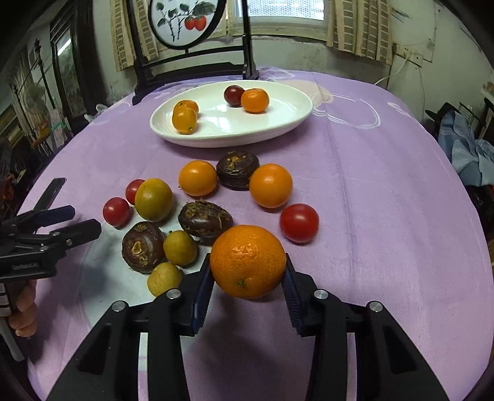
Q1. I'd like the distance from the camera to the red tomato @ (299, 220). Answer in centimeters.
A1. Around 13.2 centimeters.

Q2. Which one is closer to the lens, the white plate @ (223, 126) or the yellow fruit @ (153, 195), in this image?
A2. The yellow fruit.

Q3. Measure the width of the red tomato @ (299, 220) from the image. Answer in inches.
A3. Around 1.1 inches.

